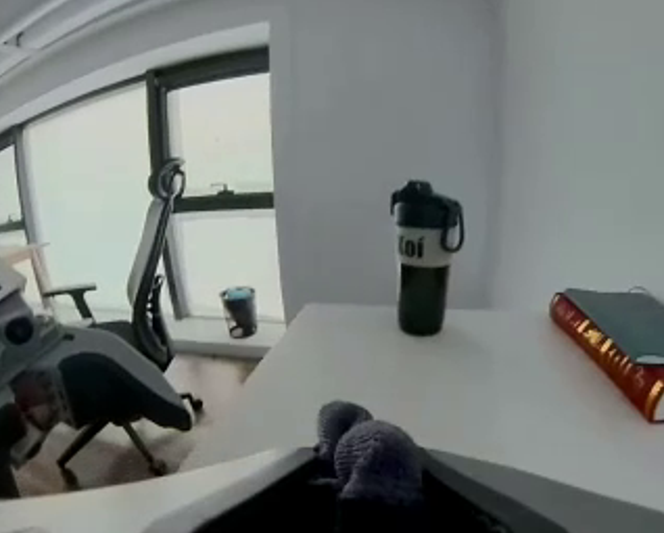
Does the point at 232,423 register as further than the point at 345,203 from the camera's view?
No

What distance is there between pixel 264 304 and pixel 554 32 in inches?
78.13

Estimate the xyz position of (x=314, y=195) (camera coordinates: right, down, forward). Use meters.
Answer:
(-0.085, -0.335, 1.481)

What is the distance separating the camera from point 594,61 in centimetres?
51.6

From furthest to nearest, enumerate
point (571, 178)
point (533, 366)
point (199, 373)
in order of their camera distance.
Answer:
point (199, 373)
point (571, 178)
point (533, 366)

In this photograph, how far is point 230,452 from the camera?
0.248m

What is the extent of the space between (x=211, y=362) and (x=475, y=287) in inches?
63.81

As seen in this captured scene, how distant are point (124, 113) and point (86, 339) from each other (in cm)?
232.9

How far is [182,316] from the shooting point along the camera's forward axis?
217.5 centimetres

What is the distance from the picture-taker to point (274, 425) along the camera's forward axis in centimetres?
28.2

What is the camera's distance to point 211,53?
1.639 meters

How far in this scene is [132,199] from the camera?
198.6cm

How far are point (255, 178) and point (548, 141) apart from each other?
1.525 metres

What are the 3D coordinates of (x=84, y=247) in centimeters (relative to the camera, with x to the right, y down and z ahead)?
(-194.8, -18.2, 218.9)

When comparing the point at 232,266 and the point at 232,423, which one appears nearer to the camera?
the point at 232,423

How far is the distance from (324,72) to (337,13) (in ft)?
0.955

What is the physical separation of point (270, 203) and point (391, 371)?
1.638 m

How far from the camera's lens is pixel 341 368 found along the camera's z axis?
37.3 cm

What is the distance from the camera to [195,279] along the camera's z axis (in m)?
2.145

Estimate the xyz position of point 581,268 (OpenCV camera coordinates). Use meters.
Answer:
(0.588, -0.007, 0.617)

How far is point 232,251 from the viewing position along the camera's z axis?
2.024 meters

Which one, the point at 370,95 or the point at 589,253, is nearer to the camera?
the point at 589,253

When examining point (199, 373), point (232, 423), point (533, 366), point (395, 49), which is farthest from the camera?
point (199, 373)
